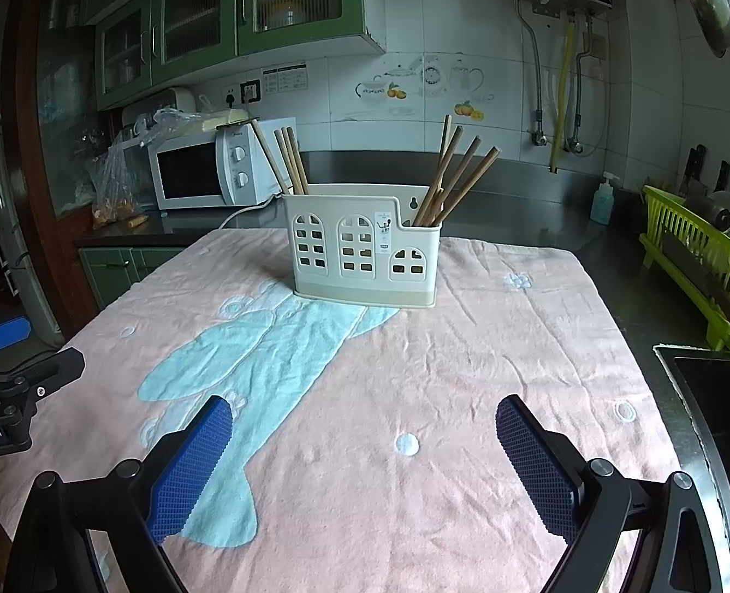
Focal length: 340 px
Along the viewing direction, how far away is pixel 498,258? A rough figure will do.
551 mm
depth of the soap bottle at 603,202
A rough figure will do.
802 mm
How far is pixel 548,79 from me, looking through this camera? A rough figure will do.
807 mm
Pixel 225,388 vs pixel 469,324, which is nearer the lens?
pixel 225,388
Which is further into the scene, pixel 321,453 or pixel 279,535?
pixel 321,453
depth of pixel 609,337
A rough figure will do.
354 mm
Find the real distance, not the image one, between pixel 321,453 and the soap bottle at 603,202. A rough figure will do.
1024 mm
